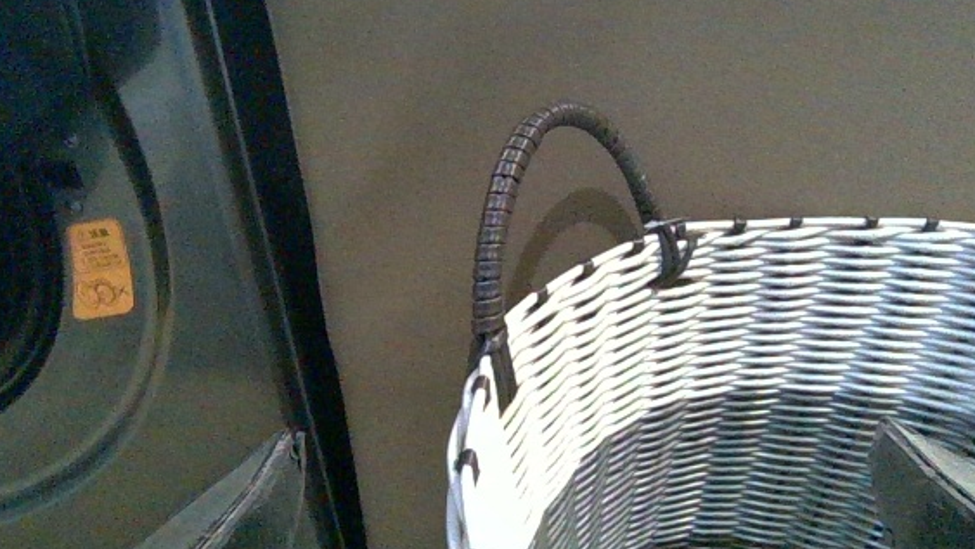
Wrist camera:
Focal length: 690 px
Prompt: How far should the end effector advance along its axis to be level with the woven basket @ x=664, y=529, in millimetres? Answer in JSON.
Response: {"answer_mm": 263}

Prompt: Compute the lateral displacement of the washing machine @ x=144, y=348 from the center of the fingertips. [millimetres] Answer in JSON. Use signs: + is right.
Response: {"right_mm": -238}

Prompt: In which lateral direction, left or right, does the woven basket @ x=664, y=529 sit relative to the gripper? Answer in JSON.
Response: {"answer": "right"}

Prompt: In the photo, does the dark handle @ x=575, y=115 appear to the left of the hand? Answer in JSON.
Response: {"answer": false}

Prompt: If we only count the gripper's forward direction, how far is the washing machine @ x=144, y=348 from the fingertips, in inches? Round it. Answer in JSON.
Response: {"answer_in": 11}

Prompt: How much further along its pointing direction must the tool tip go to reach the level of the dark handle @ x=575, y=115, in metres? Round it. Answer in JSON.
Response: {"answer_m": 0.23}

